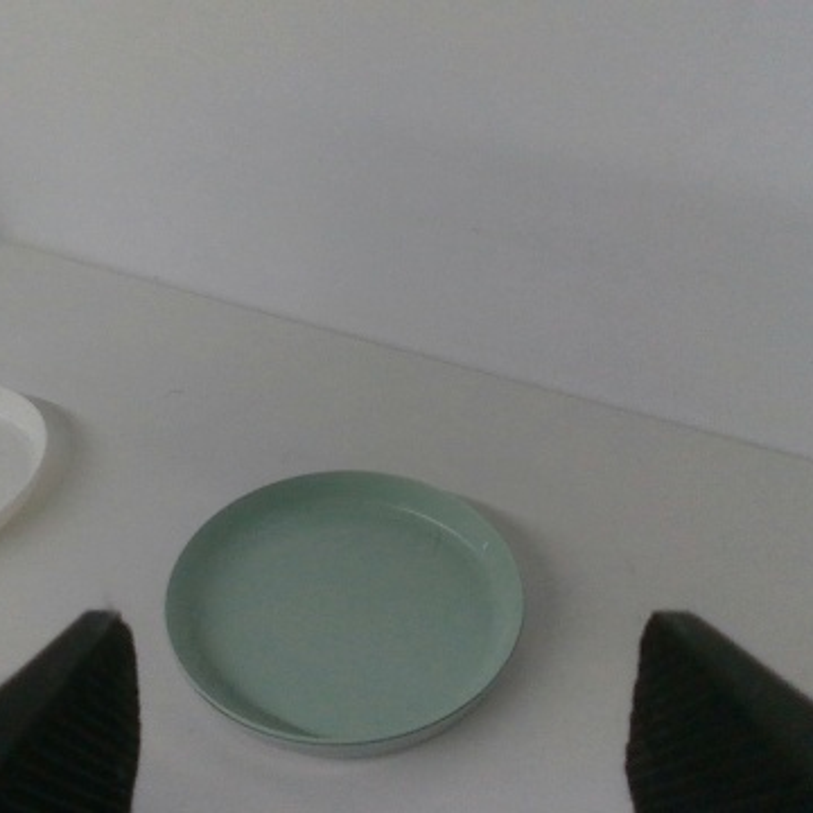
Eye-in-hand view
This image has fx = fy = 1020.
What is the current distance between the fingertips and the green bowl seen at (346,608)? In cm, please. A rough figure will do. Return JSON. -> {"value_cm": 42}
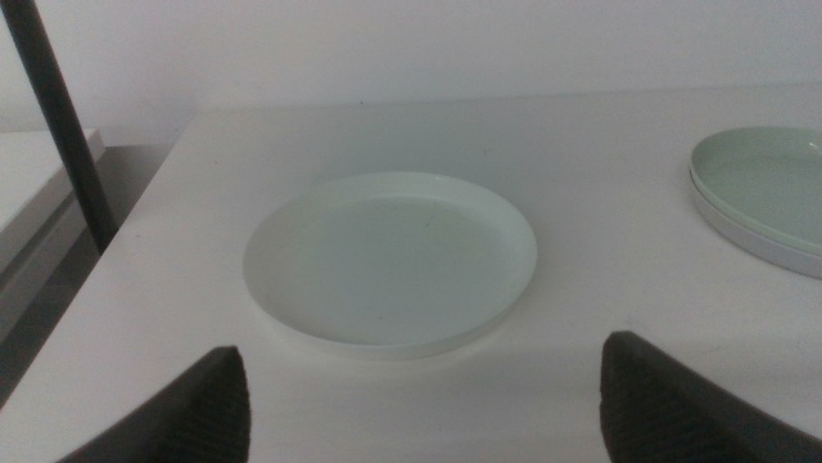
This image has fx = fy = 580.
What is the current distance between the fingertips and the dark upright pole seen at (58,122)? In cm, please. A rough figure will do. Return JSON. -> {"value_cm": 36}
